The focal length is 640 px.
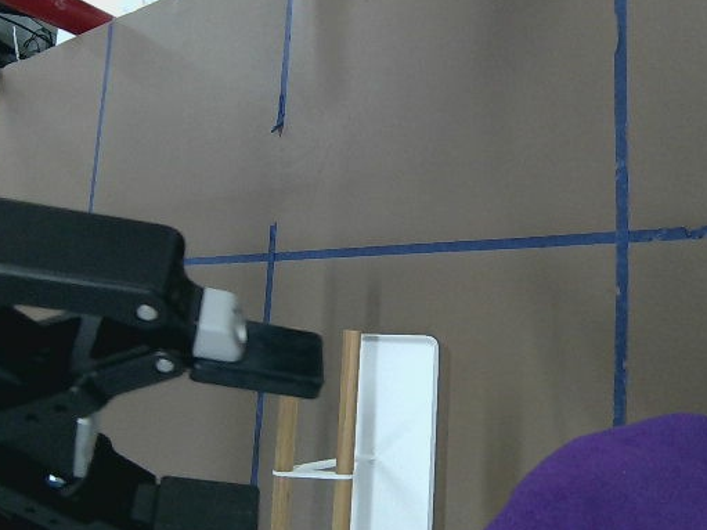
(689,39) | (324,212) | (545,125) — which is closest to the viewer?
(689,39)

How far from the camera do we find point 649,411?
0.484 meters

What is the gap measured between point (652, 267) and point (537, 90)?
0.638 feet

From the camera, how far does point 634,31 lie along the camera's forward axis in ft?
1.750

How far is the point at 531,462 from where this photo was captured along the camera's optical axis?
1.756 feet

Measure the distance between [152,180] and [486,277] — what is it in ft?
1.810

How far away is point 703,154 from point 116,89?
856 mm

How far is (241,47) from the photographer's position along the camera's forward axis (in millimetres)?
850

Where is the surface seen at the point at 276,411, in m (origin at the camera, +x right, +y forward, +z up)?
(-0.087, 0.724, -0.166)

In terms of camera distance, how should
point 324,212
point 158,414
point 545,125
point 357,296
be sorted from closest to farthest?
point 545,125
point 357,296
point 324,212
point 158,414

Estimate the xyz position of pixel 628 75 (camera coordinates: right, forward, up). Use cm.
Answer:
(23.1, 53.1, 16.0)

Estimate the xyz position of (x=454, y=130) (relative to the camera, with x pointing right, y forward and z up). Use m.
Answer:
(0.100, 0.631, 0.133)

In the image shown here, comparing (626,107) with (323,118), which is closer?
(626,107)

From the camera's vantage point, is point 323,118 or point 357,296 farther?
point 323,118

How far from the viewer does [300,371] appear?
0.288 metres

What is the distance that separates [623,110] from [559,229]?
0.365 ft

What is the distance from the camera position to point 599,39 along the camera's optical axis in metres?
0.552

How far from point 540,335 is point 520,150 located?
17.1 cm

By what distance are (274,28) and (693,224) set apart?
558 mm

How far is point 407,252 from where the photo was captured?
2.115 feet

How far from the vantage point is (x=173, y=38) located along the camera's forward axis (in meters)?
0.948

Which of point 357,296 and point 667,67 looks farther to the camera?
point 357,296

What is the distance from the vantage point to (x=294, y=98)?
2.548 feet
